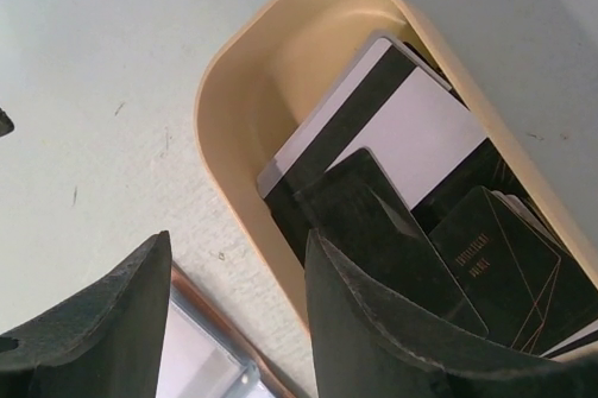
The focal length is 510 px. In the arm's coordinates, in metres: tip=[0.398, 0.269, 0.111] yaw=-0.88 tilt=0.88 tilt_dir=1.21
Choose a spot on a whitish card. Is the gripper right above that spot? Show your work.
Whitish card: pixel (411, 133)
Where the gripper would land: (332, 202)
Offset right in the image ≈ 0.031 m
Offset up in the image ≈ 0.030 m
Image right, in the arm's axes = (cos(yaw), sin(yaw)) = (cos(-0.88), sin(-0.88)) = (0.637, -0.771)
Image up, in the arm's axes = (-sin(yaw), cos(yaw)) = (0.771, 0.637)
Move = offset right × image right + offset up × image up = 0.031 × (0.637, -0.771) + 0.030 × (0.771, 0.637) = (0.043, -0.005) m
New position = tip + move = (0.398, 0.269) + (0.043, -0.005) = (0.441, 0.264) m
Length of the move = √(0.043² + (-0.005)²) = 0.043 m
Lined up (within 0.02 m)? 0.043 ≥ 0.02, so no
